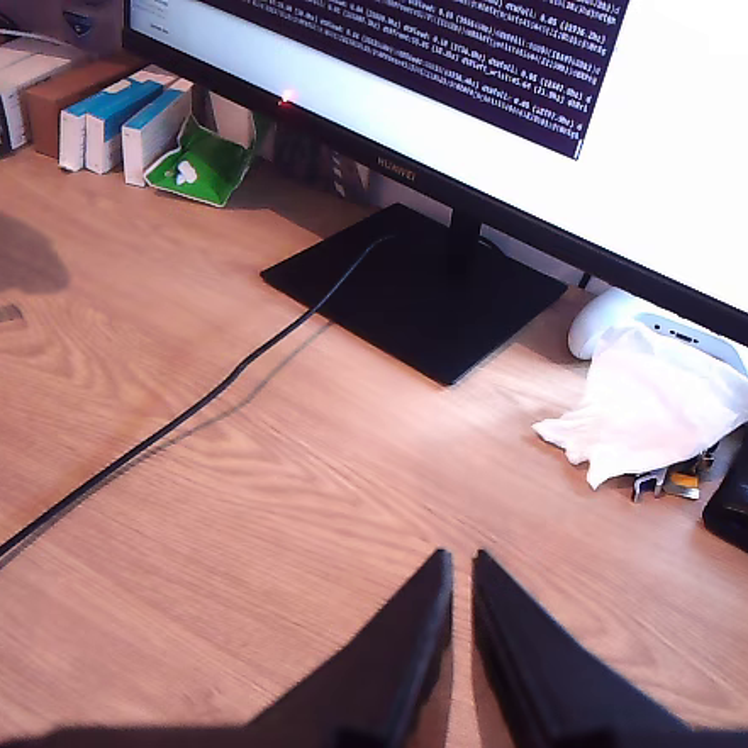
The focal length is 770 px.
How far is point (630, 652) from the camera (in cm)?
40.2
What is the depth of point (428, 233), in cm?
68.1
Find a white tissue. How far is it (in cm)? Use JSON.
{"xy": [662, 399], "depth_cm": 49.4}
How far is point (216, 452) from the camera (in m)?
0.459
